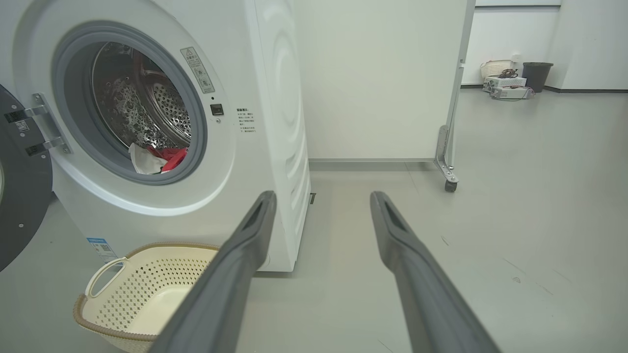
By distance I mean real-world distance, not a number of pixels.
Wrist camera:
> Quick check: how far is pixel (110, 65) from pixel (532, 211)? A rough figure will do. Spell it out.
one hundred thirty-six centimetres
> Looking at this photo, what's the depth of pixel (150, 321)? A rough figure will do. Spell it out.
fifty-eight centimetres
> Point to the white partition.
(383, 78)
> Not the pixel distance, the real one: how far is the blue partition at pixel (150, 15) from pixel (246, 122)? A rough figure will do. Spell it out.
not in view
